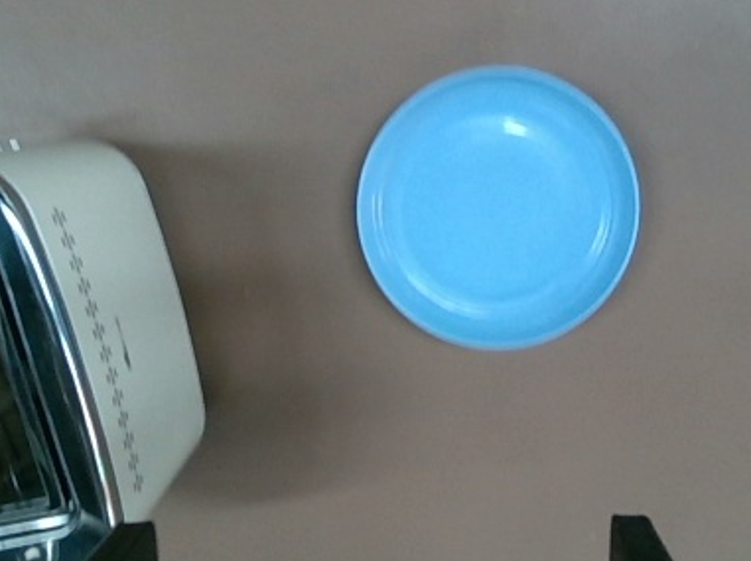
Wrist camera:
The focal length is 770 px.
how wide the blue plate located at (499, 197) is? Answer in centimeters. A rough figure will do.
20 centimeters
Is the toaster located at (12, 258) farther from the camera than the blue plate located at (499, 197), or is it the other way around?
The blue plate
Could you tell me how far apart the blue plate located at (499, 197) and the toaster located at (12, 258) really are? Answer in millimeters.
311 millimeters
